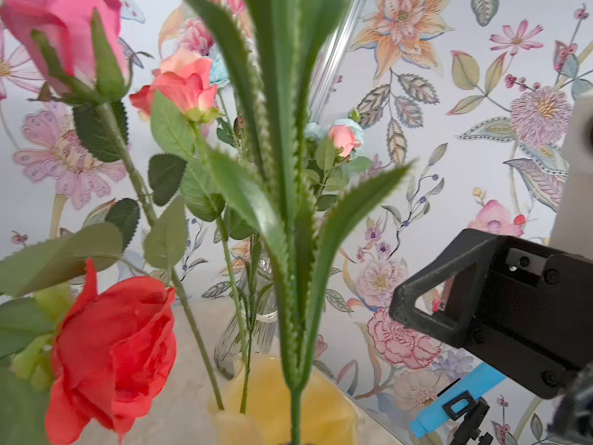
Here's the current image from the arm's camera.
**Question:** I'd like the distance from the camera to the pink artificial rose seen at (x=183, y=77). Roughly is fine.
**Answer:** 13 inches

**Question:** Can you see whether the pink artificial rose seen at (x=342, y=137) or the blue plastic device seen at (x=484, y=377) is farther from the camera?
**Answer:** the pink artificial rose

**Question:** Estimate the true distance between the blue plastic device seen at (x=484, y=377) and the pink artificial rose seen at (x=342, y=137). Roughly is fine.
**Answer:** 17 inches

